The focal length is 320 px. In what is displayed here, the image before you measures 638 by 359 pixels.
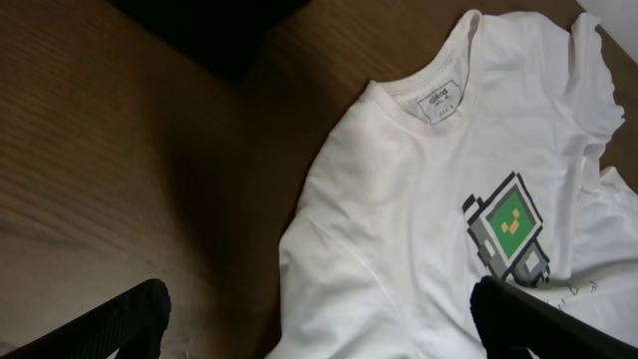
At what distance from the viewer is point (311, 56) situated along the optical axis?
28.6 cm

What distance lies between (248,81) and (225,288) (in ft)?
0.529

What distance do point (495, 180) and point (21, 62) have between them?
0.423m

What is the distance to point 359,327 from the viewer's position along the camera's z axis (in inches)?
10.75

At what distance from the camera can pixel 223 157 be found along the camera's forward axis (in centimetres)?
24.6

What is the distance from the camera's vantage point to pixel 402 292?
294 mm

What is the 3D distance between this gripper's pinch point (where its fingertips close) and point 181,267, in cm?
16.5

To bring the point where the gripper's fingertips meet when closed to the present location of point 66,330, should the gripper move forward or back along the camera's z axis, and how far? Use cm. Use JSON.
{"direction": "back", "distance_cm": 3.3}

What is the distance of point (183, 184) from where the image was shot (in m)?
0.232

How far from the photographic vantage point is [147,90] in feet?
0.752

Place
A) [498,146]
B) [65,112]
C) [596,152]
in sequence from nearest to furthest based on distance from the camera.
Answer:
1. [65,112]
2. [498,146]
3. [596,152]

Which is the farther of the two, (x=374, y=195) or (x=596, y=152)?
(x=596, y=152)

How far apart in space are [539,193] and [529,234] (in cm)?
5.4

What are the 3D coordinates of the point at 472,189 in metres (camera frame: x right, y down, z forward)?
(0.161, 0.010, 0.345)

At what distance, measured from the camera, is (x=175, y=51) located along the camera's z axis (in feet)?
0.787

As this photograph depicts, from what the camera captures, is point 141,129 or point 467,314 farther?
point 467,314

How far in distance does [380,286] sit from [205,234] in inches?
6.11

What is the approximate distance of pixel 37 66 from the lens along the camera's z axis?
0.205m

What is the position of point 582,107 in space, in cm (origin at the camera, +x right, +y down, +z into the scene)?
(36.9, -10.3, 45.3)

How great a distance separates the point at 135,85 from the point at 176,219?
9.9 centimetres

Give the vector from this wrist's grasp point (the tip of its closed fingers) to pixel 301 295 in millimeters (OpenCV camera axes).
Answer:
(-15, 58, 163)

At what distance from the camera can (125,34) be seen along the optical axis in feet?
0.746

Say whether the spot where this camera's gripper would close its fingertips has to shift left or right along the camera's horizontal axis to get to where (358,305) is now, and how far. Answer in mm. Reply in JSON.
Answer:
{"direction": "right", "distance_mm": 32}

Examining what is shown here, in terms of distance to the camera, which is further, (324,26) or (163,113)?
(324,26)

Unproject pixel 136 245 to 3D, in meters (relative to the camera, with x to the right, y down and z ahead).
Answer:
(-0.125, 0.044, 0.216)

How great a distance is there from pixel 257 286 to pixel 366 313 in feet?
0.323

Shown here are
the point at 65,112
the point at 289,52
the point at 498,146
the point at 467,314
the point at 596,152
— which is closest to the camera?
the point at 65,112
